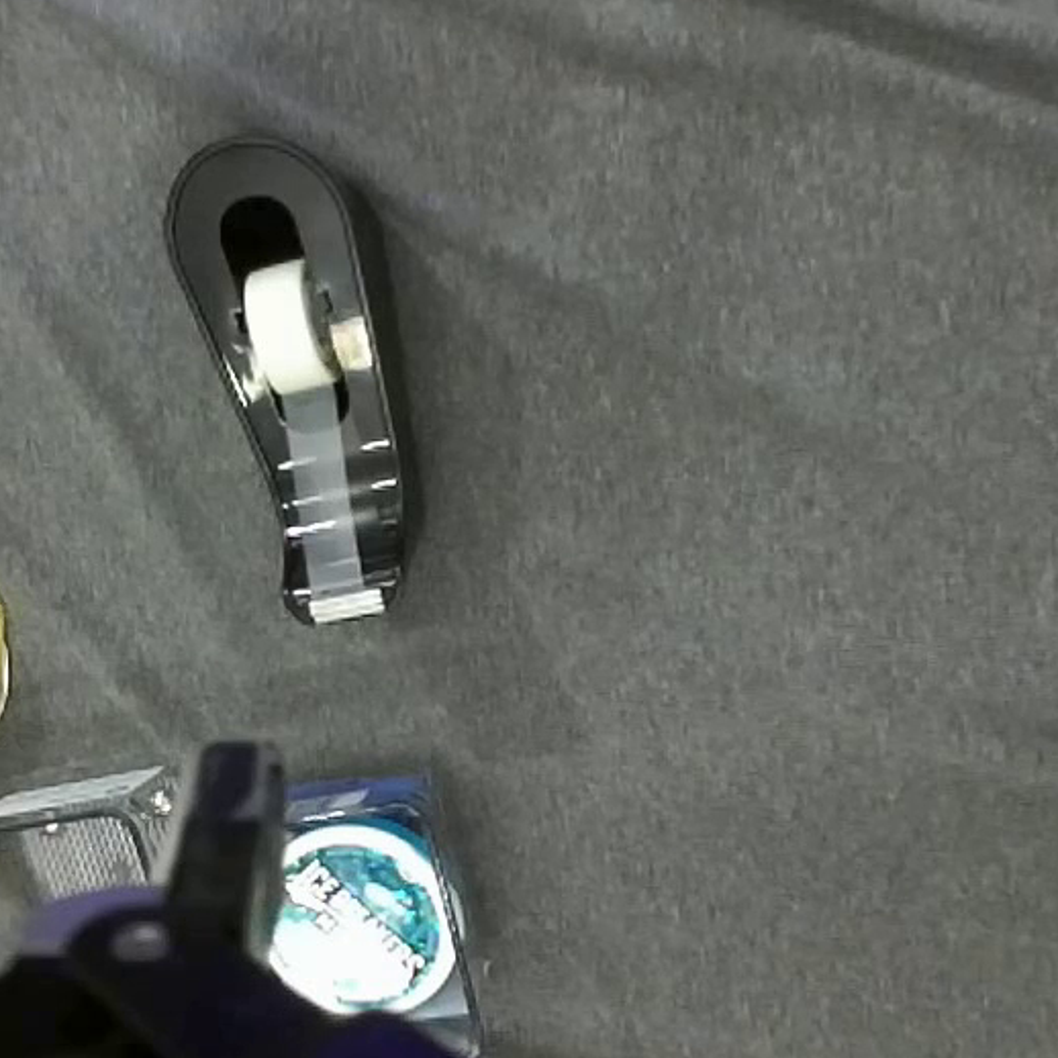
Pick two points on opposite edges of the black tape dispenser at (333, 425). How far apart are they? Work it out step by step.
Physical size ≈ 16.6 cm
Edge pixels: (240, 140), (392, 602)
Apparent size = √((392 - 240)² + (602 - 140)²) = 486 px
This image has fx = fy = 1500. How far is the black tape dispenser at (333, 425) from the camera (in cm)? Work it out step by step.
Depth = focal length × physical size / apparent size = 1500 × 16.6 / 486 = 51.2 cm
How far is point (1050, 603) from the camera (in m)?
0.52
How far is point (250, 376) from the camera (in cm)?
52.1
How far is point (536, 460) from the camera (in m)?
0.54
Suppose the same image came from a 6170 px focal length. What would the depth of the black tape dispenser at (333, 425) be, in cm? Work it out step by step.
Depth = focal length × physical size / apparent size = 6170 × 16.6 / 486 = 210.7 cm
